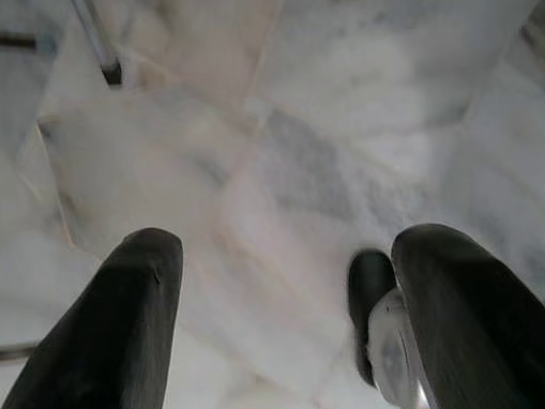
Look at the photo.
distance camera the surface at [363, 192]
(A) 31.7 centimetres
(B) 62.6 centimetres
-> B
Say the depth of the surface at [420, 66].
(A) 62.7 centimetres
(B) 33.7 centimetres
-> A
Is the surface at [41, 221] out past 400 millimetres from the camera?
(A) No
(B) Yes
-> B
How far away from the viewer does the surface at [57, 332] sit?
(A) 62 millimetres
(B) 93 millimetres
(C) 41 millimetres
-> A
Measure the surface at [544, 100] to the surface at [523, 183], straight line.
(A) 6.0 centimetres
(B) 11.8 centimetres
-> B
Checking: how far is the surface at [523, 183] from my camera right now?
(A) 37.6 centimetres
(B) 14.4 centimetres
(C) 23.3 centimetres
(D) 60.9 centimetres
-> D
